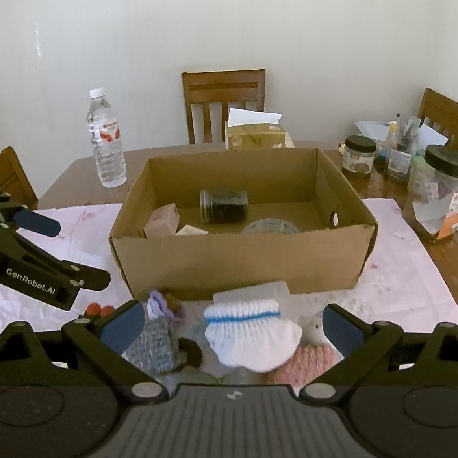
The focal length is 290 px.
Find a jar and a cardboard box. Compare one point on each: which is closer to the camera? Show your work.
Jar: pixel (223, 205), depth ~ 43.7 cm
Cardboard box: pixel (244, 258), depth ~ 29.8 cm
Depths: 29.8 < 43.7
Answer: cardboard box
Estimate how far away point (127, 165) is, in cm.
67.7
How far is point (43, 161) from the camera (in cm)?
139.5
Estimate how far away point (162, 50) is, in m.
1.098
